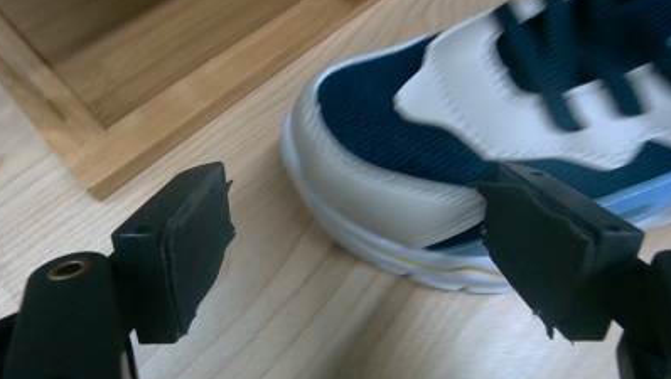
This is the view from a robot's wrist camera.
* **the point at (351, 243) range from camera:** 13.1 centimeters
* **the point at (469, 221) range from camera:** 10.3 centimeters
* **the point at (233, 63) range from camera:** 17.4 centimeters
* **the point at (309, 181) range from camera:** 12.2 centimeters
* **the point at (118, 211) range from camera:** 14.4 centimeters
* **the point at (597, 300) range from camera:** 6.9 centimeters
